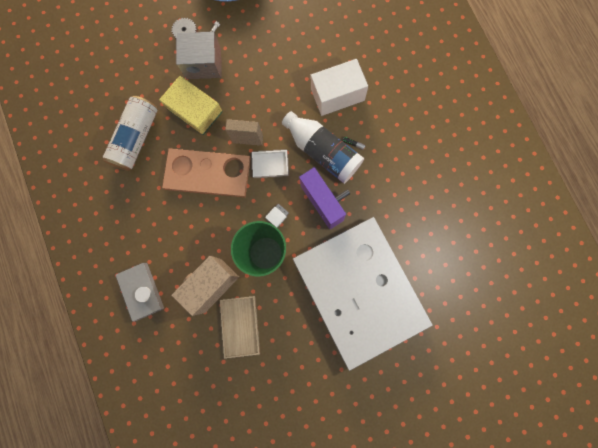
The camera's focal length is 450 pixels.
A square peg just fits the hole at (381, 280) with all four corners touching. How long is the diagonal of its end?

0.02 metres.

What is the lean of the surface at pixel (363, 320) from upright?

90°.

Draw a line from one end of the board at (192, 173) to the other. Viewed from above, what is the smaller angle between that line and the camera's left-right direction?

6°.

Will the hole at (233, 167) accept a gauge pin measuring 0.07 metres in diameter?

No.

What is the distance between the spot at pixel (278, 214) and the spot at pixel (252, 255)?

0.09 metres.

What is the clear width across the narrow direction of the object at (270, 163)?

0.04 metres.

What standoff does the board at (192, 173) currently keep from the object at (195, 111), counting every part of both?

0.04 metres.

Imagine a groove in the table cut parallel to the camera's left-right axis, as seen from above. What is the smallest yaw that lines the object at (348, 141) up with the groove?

25°.

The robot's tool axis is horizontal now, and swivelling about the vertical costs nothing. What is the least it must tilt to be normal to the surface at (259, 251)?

90°.

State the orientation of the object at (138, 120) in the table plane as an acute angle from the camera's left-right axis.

70°.

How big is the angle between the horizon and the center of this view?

82°.

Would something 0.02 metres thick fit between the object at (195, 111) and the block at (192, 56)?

No.

